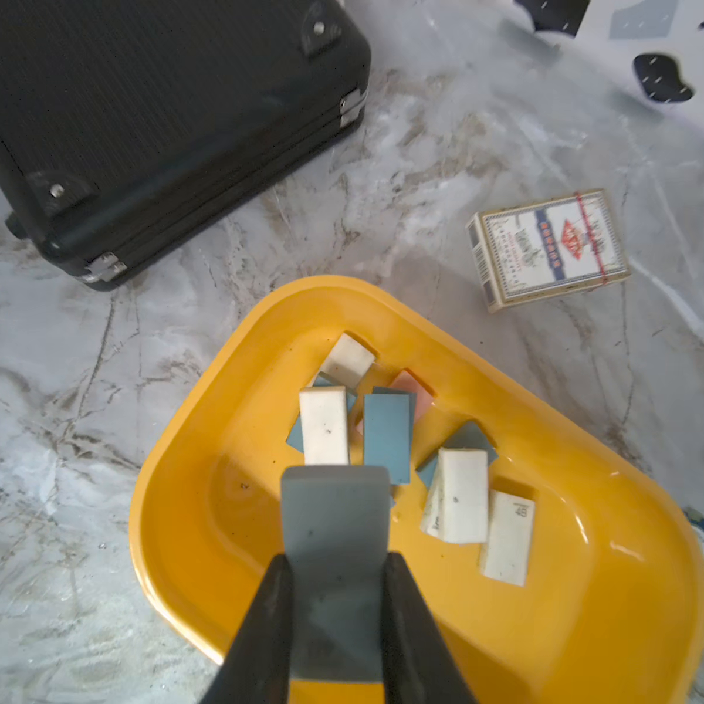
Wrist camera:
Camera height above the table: 246 millimetres
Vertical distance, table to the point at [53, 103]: 60 millimetres
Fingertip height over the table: 144 millimetres
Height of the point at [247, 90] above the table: 62 millimetres
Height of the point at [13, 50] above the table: 59 millimetres
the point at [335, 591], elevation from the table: 151 millimetres
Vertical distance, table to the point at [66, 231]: 62 millimetres
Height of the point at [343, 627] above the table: 149 millimetres
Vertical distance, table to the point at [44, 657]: 0 millimetres
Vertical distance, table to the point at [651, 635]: 49 millimetres
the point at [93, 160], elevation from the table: 62 millimetres
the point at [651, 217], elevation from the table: 0 millimetres
